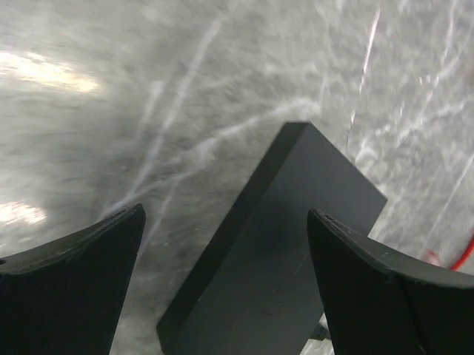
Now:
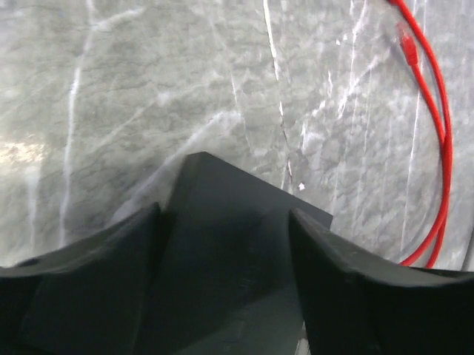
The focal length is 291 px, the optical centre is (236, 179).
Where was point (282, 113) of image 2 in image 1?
[352, 121]
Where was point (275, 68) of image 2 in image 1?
[361, 81]
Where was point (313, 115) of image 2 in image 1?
[376, 133]
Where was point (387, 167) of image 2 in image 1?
[420, 206]
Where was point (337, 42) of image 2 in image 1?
[420, 80]
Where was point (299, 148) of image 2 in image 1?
[354, 156]
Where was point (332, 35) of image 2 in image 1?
[418, 73]
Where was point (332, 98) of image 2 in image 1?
[397, 127]
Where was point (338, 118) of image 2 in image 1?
[395, 146]
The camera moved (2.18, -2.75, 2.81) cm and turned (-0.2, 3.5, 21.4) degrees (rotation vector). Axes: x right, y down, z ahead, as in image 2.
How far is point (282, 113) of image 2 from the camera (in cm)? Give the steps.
Match in image 1: (352, 121)
Lens distortion: small
Corrected for the turn = (352, 121) rotated by (0.2, -3.5, -21.4) degrees = (304, 87)
Shift in y = 87 - 113 = -26 px
Pixels from centre = 87 - 179 = -92 px
Depth = (focal length · move down - pixels from centre · move ahead) / shift = (291 · (-2.75) - (-92) · 2.81) / (-26) = (-800.25 - (-258.52)) / (-26) = -541.73 / (-26) = 20.8 cm
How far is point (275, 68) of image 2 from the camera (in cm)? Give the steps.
Match in image 1: (361, 81)
Lens distortion: small
Corrected for the turn = (361, 81) rotated by (0.2, -3.5, -21.4) degrees = (298, 47)
Shift in x = 298 - 275 = 23 px
Pixels from centre = 298 - 236 = 62 px
Depth = (focal length · move right - pixels from centre · move ahead) / shift = (291 · 2.18 - 62 · 2.81) / 23 = (634.38 - 174.22) / 23 = 460.16 / 23 = 20.0 cm
